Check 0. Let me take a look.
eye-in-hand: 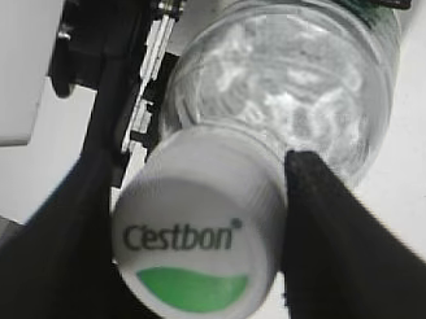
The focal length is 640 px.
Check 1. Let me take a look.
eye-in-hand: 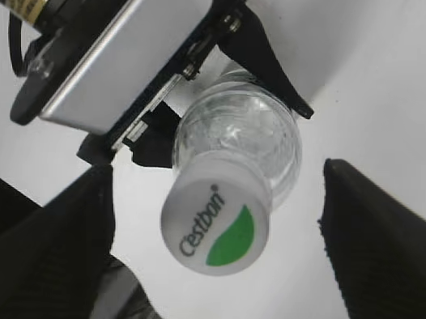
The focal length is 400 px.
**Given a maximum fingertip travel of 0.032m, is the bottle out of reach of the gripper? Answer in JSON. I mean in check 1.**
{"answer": false}

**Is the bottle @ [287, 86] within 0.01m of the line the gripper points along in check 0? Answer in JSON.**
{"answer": false}

